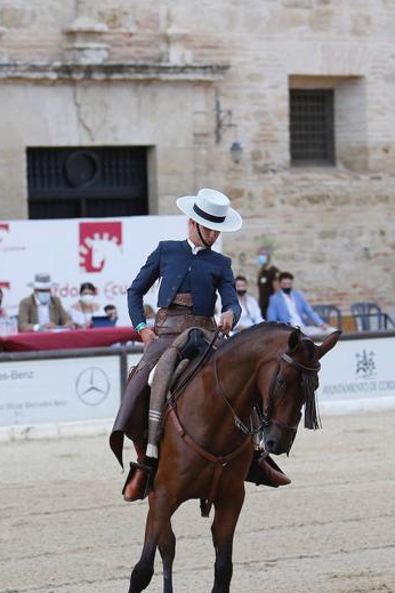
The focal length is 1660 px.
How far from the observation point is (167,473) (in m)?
9.35

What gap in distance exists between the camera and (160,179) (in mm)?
27374

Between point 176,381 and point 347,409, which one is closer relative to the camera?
point 176,381

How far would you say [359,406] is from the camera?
2072 centimetres

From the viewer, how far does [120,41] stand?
89.1 feet

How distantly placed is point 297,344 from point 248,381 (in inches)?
20.1

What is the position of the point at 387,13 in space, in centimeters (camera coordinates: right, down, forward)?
(331, -493, 2912)

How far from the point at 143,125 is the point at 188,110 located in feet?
2.75

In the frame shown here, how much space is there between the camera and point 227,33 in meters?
27.9

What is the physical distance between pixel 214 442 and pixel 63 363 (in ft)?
33.6

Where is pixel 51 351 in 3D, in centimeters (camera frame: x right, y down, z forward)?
(-171, 64, 1948)

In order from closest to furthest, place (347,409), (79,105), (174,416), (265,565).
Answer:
(174,416) → (265,565) → (347,409) → (79,105)

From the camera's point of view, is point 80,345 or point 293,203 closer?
point 80,345

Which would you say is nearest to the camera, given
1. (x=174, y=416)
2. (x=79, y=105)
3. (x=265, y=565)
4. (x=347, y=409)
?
(x=174, y=416)

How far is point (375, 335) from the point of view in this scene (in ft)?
68.9

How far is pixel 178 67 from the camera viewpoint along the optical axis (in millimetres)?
27208

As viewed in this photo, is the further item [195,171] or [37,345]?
[195,171]

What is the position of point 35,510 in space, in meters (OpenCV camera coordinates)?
(-1.40, 1.85, 14.33)

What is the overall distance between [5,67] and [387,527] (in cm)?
1477

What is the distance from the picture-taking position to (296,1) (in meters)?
28.4

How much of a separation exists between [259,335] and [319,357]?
46cm

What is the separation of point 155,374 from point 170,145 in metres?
18.2

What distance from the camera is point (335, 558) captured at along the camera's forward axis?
11.8 metres
